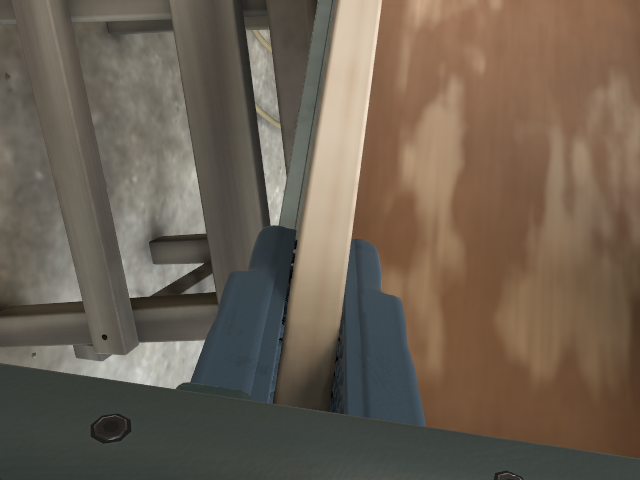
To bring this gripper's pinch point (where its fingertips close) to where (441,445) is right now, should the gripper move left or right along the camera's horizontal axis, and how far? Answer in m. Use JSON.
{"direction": "right", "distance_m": 0.018}

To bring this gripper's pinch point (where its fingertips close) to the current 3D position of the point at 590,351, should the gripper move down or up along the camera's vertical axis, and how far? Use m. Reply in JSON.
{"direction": "down", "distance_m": 0.057}

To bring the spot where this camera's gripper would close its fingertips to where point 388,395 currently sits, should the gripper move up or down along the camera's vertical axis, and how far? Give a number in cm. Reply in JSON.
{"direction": "down", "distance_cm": 2.1}

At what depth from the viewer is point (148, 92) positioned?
78.7 centimetres

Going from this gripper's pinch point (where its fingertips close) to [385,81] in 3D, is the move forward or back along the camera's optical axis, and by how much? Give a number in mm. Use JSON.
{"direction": "forward", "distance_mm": 197}

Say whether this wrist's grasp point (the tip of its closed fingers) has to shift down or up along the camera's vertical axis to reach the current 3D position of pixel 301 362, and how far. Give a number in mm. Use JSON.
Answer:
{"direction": "down", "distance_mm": 19}

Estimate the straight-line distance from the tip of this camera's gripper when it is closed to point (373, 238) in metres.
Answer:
0.166

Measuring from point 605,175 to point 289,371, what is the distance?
1.024 ft

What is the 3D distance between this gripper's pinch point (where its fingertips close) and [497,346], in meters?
0.188

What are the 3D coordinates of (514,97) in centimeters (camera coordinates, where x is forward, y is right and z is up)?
(36.6, 12.9, 9.4)

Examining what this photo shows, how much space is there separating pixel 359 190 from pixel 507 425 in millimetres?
156

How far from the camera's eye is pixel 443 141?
35.1cm

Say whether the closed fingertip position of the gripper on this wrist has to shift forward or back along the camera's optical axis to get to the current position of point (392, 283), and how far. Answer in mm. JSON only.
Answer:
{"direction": "forward", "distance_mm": 155}

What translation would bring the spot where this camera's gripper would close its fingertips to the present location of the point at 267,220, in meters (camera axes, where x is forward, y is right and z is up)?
(0.266, -0.039, 0.022)

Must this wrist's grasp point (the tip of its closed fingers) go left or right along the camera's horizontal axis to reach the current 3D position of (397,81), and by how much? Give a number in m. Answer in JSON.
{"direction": "right", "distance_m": 0.052}

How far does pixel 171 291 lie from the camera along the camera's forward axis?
65.5cm

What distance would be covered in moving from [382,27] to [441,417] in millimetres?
252

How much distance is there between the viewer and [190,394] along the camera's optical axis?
7.5cm

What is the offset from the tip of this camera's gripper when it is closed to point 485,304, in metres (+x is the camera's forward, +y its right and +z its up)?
(0.156, 0.097, -0.031)

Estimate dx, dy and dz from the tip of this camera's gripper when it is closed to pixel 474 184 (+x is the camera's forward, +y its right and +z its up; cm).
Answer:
(18.0, 9.8, 4.1)
